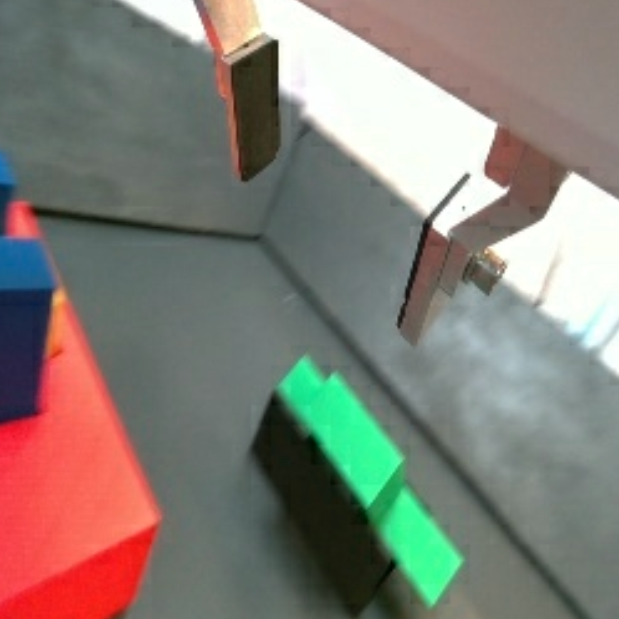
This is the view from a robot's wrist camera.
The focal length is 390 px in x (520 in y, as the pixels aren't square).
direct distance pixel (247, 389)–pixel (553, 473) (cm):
33.6
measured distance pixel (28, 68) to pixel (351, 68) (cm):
57.0
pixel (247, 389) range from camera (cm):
36.4
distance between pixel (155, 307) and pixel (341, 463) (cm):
23.5
